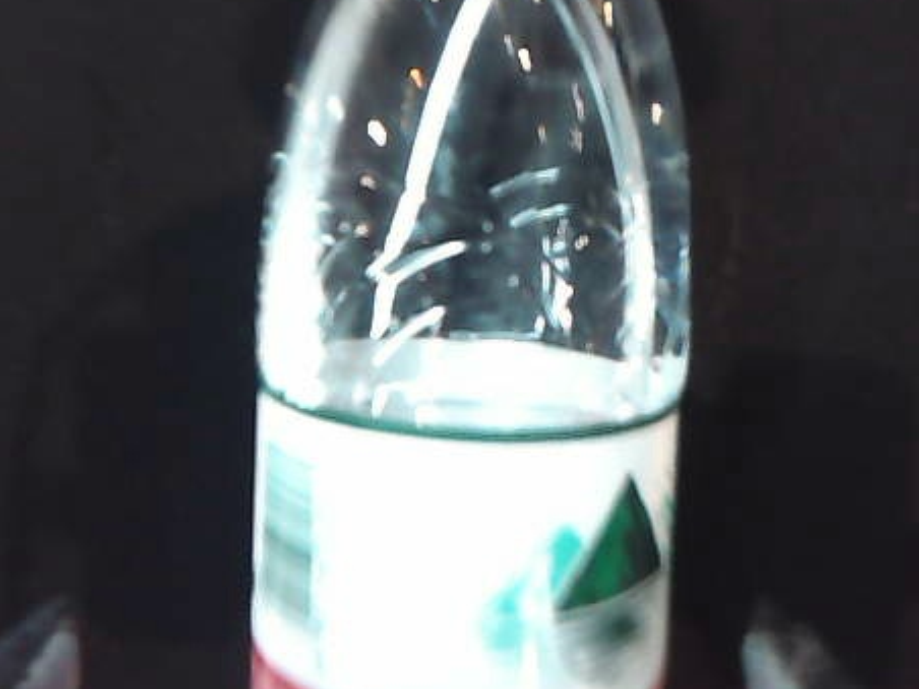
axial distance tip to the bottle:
0.036 metres
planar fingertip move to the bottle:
right: 0.006 metres, then up: 0.015 metres
